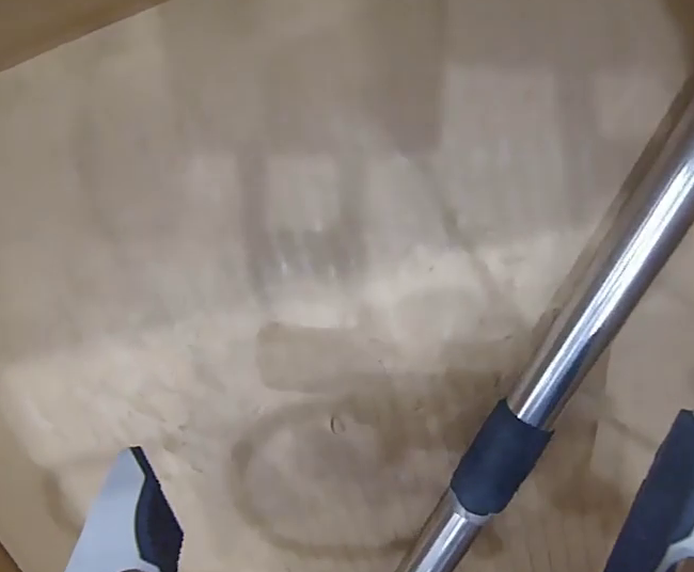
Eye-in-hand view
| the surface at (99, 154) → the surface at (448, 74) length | 9.6 centimeters. |
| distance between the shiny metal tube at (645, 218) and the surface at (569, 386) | 4.7 centimeters. |
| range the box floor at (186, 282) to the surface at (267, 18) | 7.3 centimeters. |
